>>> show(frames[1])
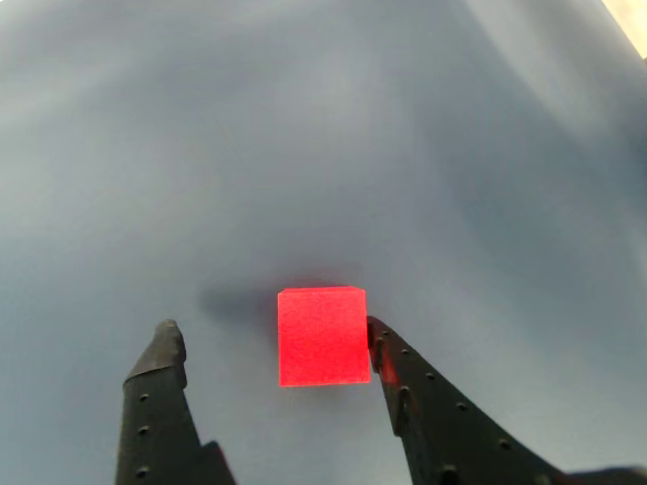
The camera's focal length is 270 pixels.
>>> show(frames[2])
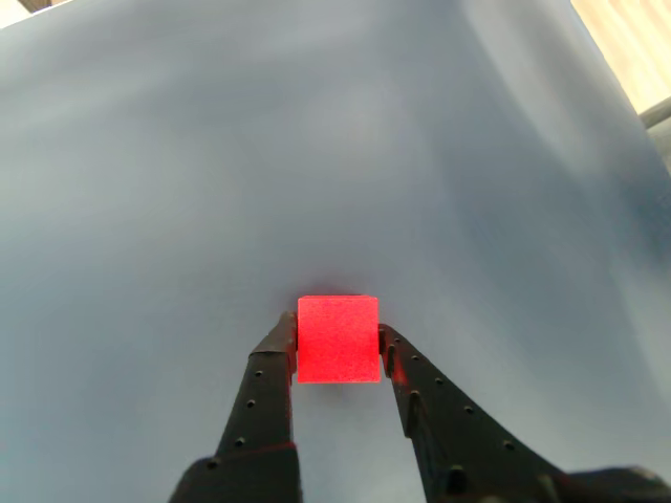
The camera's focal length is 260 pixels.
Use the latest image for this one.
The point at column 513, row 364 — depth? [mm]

157 mm

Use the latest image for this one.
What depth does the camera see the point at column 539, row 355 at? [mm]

158 mm

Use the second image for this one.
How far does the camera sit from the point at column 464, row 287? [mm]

163 mm

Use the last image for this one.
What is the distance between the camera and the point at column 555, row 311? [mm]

162 mm

